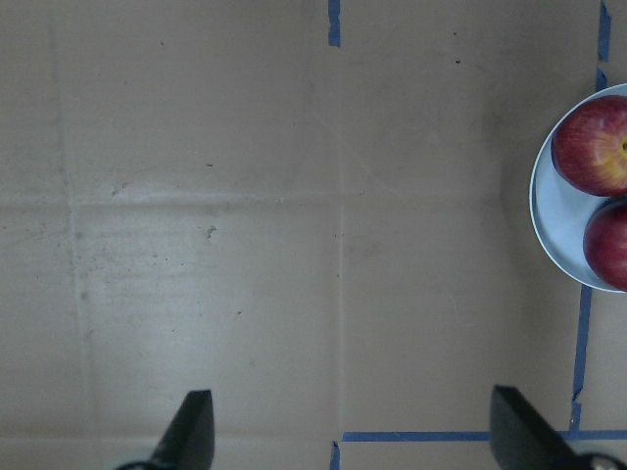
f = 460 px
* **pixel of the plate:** (x=549, y=226)
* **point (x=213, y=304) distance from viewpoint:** 43.4 cm
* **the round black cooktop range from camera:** Not in the image
